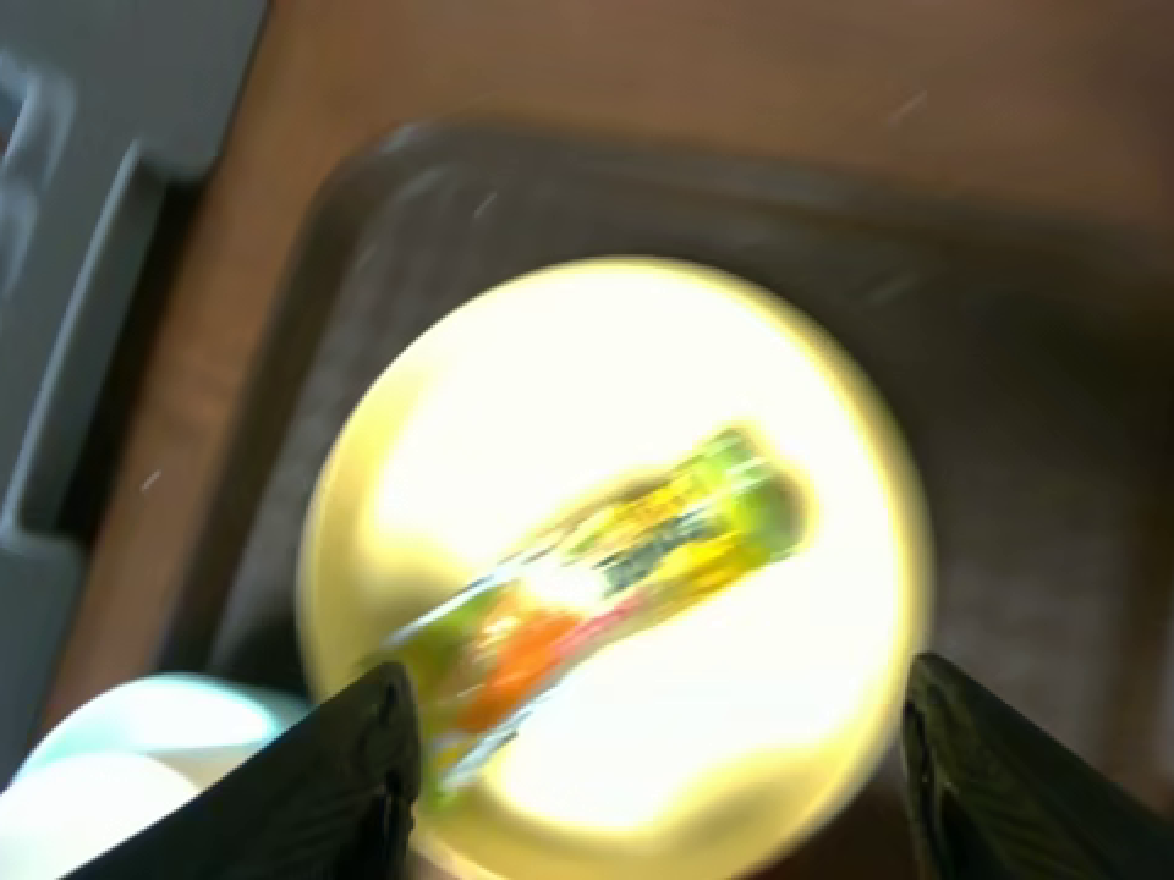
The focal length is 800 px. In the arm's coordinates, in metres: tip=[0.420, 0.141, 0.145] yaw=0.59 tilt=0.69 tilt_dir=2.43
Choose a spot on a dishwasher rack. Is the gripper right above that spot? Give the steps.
Dishwasher rack: at (57, 99)
Going straight down, the gripper lands at: (754, 665)
Error right in the image: about -0.223 m
Error up in the image: about 0.183 m
Image right, in the arm's axes = (cos(yaw), sin(yaw)) = (cos(0.59), sin(0.59)) = (0.831, 0.556)
Image up, in the arm's axes = (-sin(yaw), cos(yaw)) = (-0.556, 0.831)
Move = error right * image right + error up * image up = -0.223 * (0.831, 0.556) + 0.183 * (-0.556, 0.831) = (-0.287, 0.028) m
New position = tip + move = (0.420, 0.141) + (-0.287, 0.028) = (0.133, 0.169) m
Length of the move = sqrt((-0.287)^2 + 0.028^2) = 0.288 m
Lined up (within 0.02 m)? 0.288 >= 0.02, so no
